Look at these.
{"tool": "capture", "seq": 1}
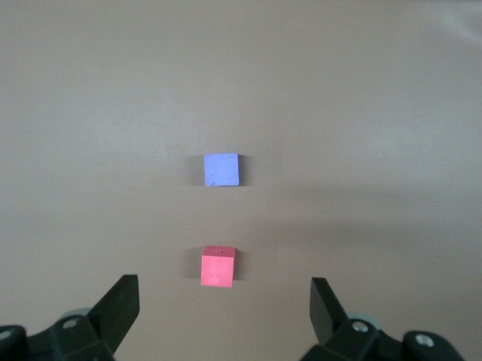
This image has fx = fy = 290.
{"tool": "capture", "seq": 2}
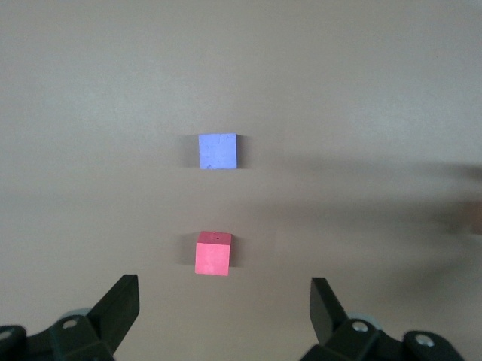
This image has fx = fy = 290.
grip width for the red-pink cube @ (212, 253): 6 cm
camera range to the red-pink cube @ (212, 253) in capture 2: 52 cm
